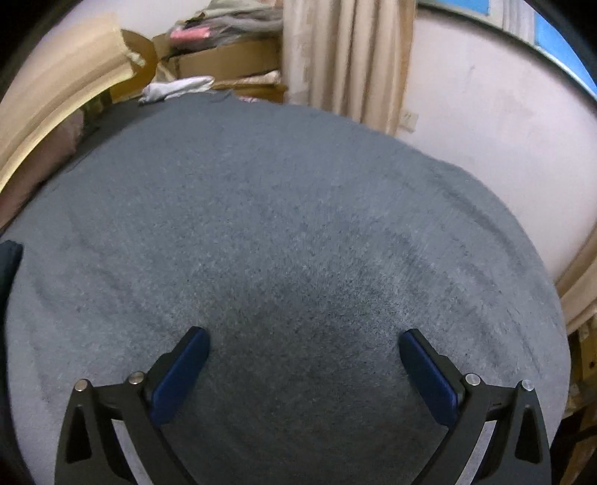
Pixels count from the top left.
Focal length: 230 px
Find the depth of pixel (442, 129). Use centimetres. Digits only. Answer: 68.8
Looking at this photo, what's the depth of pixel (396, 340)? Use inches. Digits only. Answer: 4.5
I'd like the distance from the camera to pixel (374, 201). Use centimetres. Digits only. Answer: 17.6
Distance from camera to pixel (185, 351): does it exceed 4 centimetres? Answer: yes
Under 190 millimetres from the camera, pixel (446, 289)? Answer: yes
